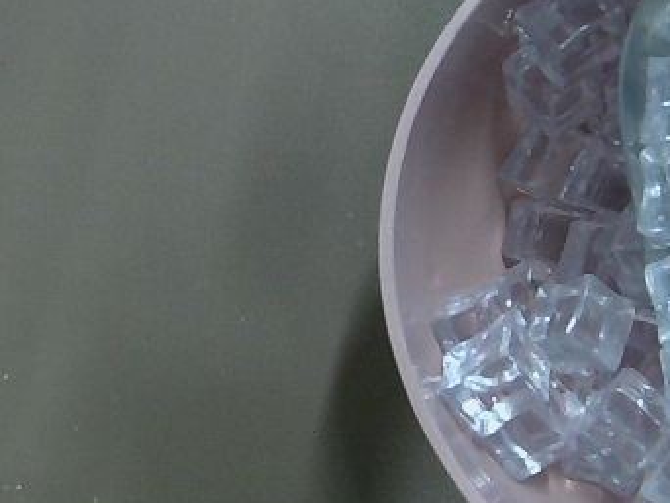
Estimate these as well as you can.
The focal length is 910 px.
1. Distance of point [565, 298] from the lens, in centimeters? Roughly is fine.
About 26 cm.
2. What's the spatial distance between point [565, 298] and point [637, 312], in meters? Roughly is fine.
About 0.02 m.
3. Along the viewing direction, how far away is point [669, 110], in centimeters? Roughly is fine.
About 24 cm.
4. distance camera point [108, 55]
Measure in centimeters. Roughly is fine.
About 33 cm.
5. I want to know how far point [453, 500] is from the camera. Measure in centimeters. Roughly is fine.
About 32 cm.
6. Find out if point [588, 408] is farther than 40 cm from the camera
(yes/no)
No.
